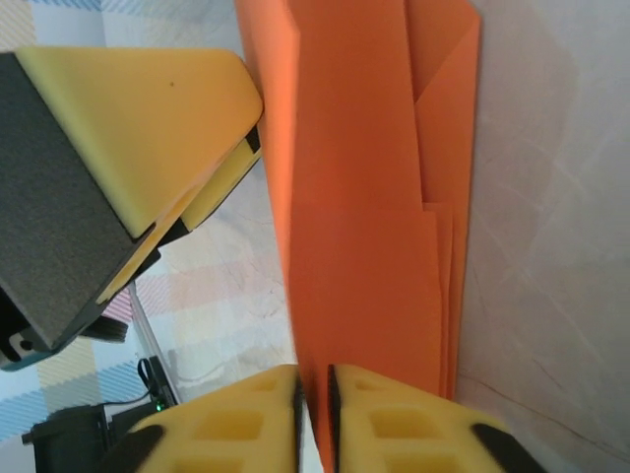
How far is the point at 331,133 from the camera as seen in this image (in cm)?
8.0

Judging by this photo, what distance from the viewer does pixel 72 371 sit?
67.8 centimetres

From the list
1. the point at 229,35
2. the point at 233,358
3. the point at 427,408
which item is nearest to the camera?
the point at 427,408

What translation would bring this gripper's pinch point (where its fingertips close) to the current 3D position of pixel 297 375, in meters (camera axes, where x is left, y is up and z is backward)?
(0.004, 0.005, 0.007)

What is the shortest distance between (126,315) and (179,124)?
0.64 m

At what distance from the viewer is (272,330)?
18.5 centimetres

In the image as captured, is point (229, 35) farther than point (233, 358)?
No

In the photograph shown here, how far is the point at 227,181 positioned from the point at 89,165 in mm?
68

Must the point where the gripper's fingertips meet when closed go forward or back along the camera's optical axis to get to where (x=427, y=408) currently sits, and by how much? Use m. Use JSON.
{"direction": "back", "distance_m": 0.024}

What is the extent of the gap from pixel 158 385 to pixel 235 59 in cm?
51.0

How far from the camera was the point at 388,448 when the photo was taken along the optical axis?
57 millimetres

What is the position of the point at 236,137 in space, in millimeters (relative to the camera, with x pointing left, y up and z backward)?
(16, 22, -84)

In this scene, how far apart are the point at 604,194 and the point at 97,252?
3.54 inches

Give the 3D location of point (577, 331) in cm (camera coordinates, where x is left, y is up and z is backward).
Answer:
(-4.8, -1.7, -6.9)

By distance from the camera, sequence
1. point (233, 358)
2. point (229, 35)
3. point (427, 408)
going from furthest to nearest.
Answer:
point (233, 358) → point (229, 35) → point (427, 408)

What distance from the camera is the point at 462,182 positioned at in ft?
0.27

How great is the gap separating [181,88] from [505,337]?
84 millimetres

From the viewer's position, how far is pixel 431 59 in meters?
0.08

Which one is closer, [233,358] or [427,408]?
[427,408]

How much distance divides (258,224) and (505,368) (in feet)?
0.40

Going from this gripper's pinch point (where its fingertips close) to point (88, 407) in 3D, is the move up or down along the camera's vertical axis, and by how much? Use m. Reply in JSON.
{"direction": "down", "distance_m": 0.155}

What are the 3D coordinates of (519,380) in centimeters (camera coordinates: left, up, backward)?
(-4.3, -3.0, -8.0)

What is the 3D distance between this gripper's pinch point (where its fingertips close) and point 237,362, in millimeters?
156

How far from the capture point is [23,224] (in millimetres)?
72

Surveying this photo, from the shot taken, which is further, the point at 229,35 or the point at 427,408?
the point at 229,35

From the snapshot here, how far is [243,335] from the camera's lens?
21.9 cm

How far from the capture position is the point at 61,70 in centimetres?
6.3
